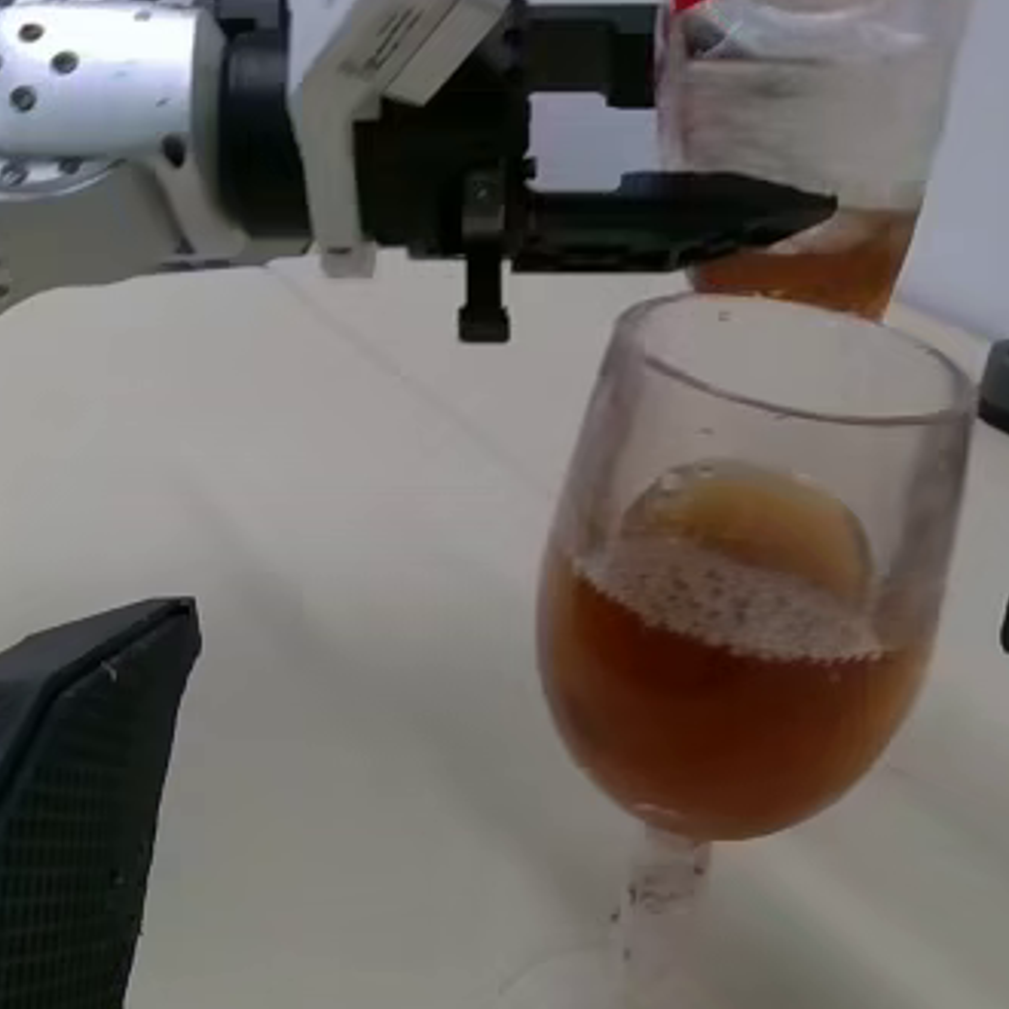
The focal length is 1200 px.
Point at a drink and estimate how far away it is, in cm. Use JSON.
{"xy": [726, 689], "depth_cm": 18.4}
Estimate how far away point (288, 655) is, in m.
0.393
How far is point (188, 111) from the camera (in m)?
0.252
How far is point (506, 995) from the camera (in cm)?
28.3
